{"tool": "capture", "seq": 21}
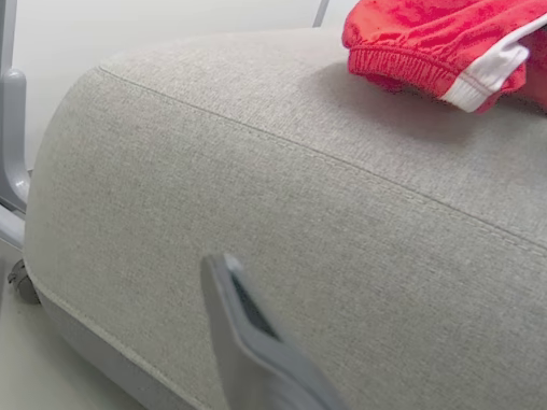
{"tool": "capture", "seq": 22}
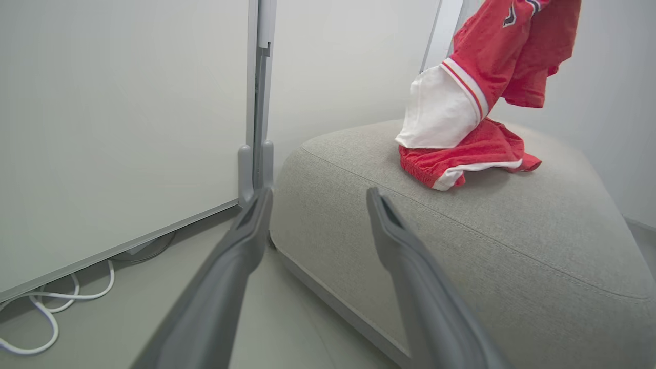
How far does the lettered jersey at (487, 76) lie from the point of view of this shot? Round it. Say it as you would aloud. twelve inches
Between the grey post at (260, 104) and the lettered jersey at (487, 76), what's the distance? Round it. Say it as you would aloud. twenty inches
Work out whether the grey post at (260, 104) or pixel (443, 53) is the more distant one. pixel (443, 53)
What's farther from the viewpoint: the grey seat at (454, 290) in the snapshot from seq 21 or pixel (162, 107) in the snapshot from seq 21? pixel (162, 107) in the snapshot from seq 21
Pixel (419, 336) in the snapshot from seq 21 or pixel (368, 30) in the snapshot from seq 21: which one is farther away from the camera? pixel (368, 30) in the snapshot from seq 21
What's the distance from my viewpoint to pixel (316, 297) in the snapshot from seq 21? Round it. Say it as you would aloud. thirteen inches
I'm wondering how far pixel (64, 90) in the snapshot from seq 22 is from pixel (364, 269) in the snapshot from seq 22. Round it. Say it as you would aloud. twenty-one inches
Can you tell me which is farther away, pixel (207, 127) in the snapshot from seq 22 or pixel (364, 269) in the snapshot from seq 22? pixel (207, 127) in the snapshot from seq 22
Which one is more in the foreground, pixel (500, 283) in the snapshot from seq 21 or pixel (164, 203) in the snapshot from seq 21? pixel (500, 283) in the snapshot from seq 21
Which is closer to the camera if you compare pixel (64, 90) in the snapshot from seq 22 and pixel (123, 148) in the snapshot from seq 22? pixel (64, 90) in the snapshot from seq 22
